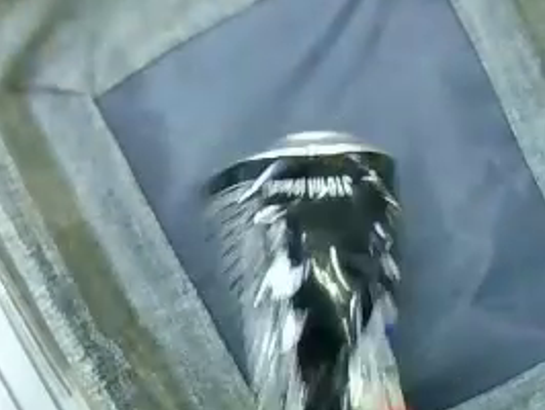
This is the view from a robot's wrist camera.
Prompt: Estimate the depth separation of point (152,329) relative to the silver-black crushed can @ (316,347).
Response: 7.0cm.

Prompt: What's the camera's distance to point (185,25)?
Response: 32.4cm.

Prompt: what depth is point (533,33) at
Response: 29.7cm.

Prompt: Tell which is farther away: point (52,224) or point (164,382).
Response: Point (164,382).

Prompt: Could you estimate how far point (210,240) is from the camera?
Response: 33.3cm.

